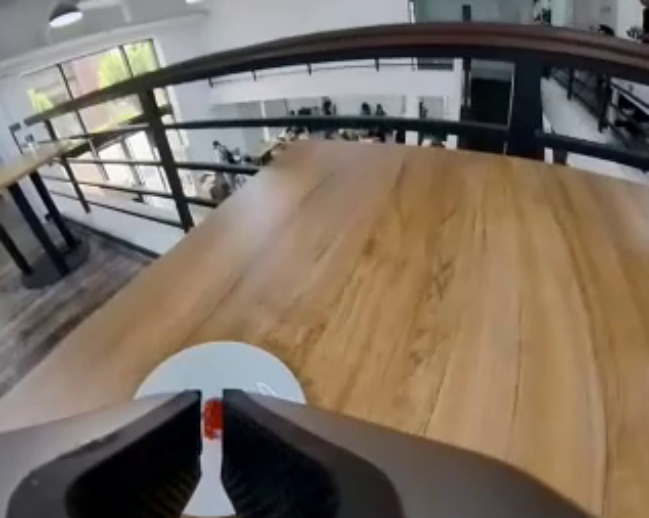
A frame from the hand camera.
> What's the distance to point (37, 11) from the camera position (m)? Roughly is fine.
2.6 m.
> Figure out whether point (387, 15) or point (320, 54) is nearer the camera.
Point (320, 54).
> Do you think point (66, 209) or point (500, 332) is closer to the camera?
Point (500, 332).
